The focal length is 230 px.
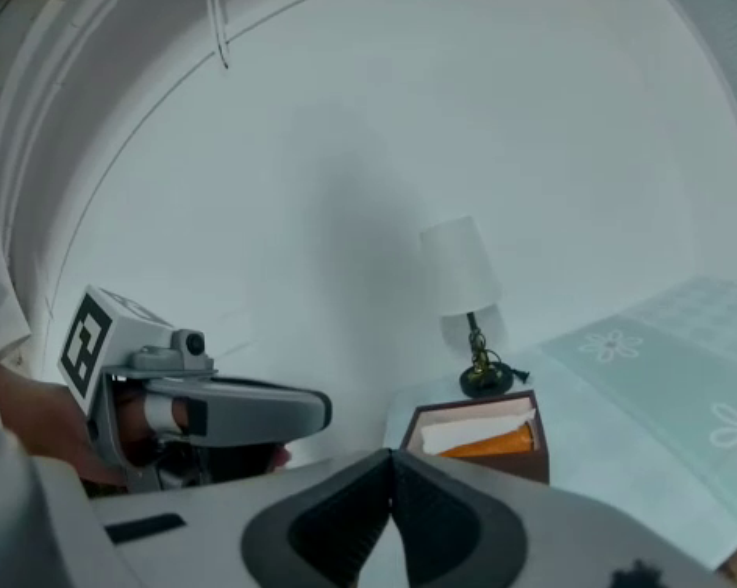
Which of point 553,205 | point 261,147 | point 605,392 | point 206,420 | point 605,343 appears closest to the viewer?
point 206,420

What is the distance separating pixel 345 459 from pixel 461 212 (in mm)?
601

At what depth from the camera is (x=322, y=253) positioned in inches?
24.93

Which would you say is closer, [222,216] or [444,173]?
[444,173]

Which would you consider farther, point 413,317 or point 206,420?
point 413,317

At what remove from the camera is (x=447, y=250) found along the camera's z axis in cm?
42.0

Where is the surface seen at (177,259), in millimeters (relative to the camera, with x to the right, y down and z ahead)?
(-672, -139, 730)

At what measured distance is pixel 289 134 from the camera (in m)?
0.623

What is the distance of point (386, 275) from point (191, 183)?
73.9 centimetres

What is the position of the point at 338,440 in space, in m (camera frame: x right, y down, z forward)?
(-0.108, 0.473, 0.677)

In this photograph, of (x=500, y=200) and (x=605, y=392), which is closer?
(x=605, y=392)

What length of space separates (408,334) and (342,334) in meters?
0.180

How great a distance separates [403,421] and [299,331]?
381 mm

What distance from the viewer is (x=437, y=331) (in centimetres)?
59.4

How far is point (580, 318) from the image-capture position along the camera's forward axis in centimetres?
51.5

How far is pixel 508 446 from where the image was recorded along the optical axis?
213mm

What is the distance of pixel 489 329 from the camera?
0.570 metres

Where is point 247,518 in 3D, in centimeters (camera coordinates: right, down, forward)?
(-3.3, 5.5, 4.1)

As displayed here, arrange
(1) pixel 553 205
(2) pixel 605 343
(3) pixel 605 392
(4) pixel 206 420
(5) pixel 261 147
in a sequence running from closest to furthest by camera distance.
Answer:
(4) pixel 206 420
(3) pixel 605 392
(2) pixel 605 343
(1) pixel 553 205
(5) pixel 261 147

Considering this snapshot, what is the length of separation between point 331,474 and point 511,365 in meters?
0.591

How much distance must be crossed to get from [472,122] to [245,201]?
663mm

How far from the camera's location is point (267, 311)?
678 millimetres

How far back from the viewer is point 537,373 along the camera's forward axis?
0.438m
